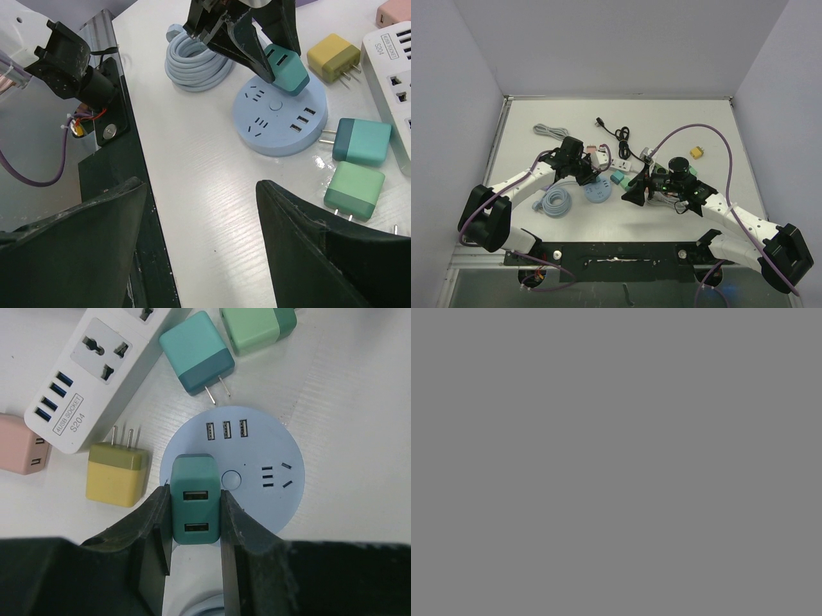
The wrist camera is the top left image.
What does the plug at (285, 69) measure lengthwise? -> It's 5.0 centimeters long.
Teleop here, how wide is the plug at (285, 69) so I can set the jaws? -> roughly 3.0 centimeters
